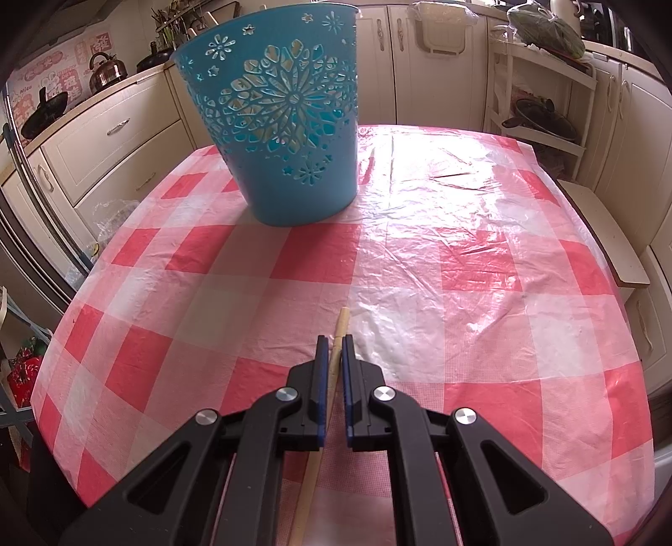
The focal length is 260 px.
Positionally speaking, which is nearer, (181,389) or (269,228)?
(181,389)

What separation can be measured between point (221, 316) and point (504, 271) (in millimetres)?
185

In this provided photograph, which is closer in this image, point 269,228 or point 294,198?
point 294,198

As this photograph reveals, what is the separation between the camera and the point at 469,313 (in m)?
0.130

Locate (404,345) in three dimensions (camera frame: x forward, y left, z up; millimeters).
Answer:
(126, -35, -33)

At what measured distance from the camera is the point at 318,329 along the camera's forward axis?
139 mm

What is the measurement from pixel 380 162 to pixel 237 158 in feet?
0.506

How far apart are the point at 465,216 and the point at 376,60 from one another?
0.943 metres

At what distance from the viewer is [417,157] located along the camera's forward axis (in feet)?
0.808

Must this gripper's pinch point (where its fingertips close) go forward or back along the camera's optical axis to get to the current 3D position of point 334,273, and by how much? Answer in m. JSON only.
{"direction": "forward", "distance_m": 0.034}

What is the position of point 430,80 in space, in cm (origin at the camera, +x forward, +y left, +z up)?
(71.1, -35.7, 75.8)

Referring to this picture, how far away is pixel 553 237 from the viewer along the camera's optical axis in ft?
0.501

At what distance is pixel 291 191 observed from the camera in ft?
0.565

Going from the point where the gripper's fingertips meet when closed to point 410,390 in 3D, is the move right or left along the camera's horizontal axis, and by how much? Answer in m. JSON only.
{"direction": "right", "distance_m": 0.034}

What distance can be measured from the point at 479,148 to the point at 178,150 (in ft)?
4.713

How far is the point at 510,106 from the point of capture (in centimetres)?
53.7

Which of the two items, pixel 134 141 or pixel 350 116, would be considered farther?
pixel 134 141

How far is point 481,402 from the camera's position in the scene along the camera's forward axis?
0.098m

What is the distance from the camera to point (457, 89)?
2.305ft

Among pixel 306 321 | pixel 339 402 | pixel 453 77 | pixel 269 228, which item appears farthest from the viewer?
pixel 453 77

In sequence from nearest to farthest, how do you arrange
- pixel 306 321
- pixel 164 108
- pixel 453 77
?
1. pixel 306 321
2. pixel 453 77
3. pixel 164 108

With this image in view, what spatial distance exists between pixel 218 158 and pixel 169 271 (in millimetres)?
221

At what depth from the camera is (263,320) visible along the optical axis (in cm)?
14.8

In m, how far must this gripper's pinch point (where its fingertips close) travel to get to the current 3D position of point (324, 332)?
0.014

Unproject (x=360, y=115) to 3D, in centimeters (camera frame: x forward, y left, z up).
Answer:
(91.6, -10.2, 69.0)

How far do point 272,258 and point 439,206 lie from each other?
136 millimetres

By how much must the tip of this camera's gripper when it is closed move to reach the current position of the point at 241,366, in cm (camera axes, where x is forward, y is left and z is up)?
(0.1, 5.3, -1.0)
